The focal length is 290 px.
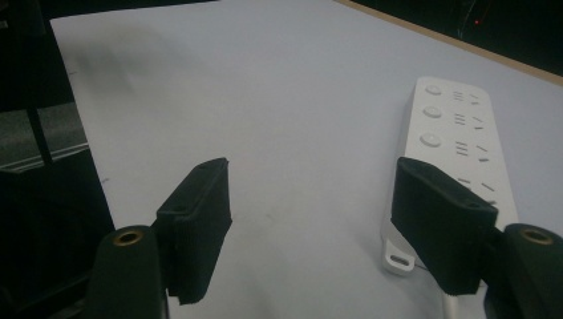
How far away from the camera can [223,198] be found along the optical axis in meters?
0.09

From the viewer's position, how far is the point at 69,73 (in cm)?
32.2

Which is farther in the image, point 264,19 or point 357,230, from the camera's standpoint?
point 264,19

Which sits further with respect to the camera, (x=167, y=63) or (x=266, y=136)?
(x=167, y=63)

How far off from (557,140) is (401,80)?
0.16 meters

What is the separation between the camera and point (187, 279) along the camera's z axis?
0.07 metres

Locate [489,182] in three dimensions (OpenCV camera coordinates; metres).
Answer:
(0.132, 0.014, 0.180)

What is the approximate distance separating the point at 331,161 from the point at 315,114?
68mm

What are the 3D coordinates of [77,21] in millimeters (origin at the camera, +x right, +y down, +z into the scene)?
(-309, -211, 436)

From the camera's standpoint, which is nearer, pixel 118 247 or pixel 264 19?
pixel 118 247

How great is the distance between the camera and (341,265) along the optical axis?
0.17 metres

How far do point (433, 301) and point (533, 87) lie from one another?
1.105ft

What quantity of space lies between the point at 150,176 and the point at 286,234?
0.11m

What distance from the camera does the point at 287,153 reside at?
0.24 meters

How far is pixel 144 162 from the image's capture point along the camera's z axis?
225 millimetres

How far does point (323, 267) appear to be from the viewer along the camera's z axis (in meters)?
0.17

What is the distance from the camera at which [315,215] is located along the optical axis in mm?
195

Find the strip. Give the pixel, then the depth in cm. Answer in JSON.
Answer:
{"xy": [458, 140], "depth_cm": 21.2}
